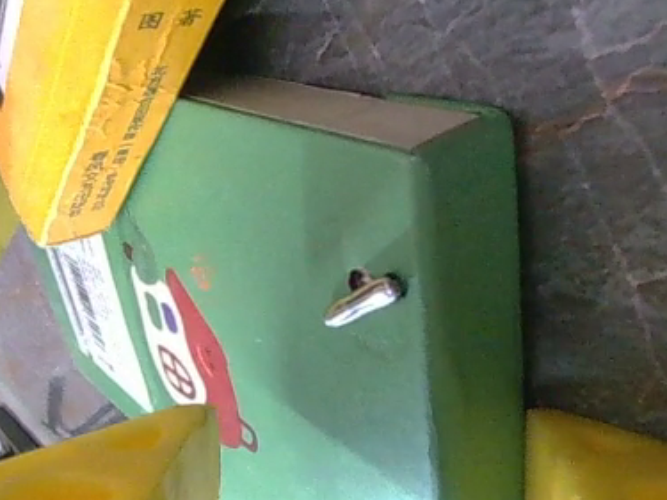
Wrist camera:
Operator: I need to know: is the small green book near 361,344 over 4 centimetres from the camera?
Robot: yep
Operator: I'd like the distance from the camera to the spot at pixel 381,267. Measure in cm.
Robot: approx. 7.4 centimetres
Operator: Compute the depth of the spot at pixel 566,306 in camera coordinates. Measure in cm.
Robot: approx. 7.9 centimetres
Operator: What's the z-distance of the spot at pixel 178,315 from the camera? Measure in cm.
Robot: approx. 12.3 centimetres
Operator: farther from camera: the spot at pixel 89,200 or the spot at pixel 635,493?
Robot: the spot at pixel 89,200
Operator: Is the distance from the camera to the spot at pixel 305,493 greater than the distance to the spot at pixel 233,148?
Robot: yep
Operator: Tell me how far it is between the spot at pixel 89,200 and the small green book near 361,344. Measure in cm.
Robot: approx. 5.6 centimetres
